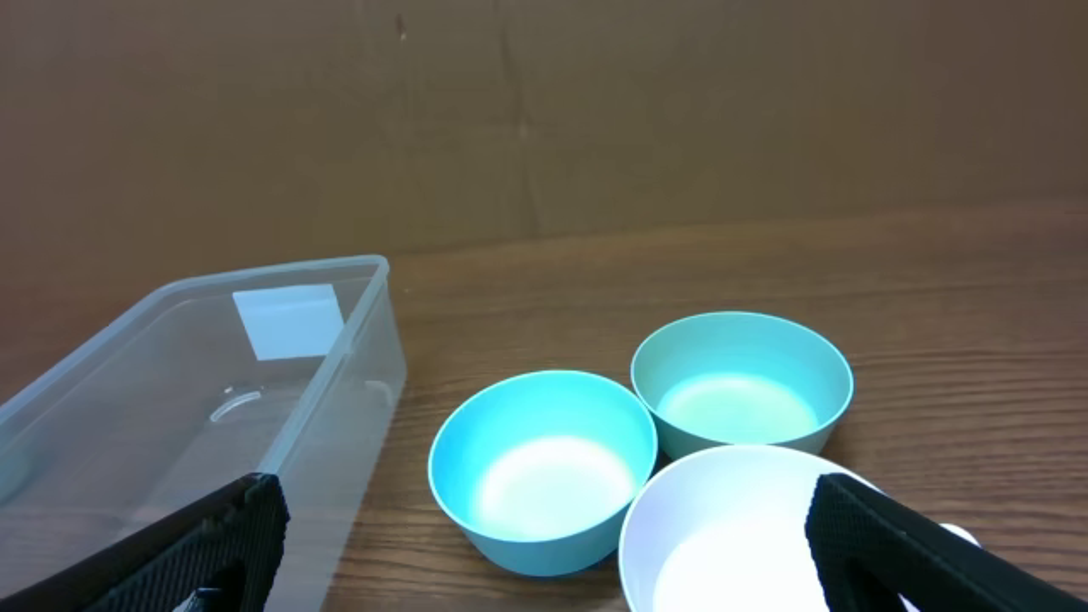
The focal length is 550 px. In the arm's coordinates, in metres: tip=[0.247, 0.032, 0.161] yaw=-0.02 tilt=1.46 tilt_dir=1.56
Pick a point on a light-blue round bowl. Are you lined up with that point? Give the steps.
Light-blue round bowl: at (546, 444)
Where the gripper would land if it went straight down: below the image
Error right in the image ≈ -0.022 m
Error up in the image ≈ 0.186 m
Image right, in the arm's axes = (cos(yaw), sin(yaw)) = (cos(-0.02), sin(-0.02)) = (1.000, -0.020)
Image up, in the arm's axes = (-sin(yaw), cos(yaw)) = (0.020, 1.000)
Move = error right * image right + error up * image up = -0.022 * (1.000, -0.020) + 0.186 * (0.020, 1.000) = (-0.018, 0.186) m
Target = tip + move = (0.247, 0.032) + (-0.018, 0.186) = (0.229, 0.218) m
Distance to move = sqrt((-0.018)^2 + 0.186^2) = 0.187 m
Lined up (within 0.02 m)? 0.187 >= 0.02, so no
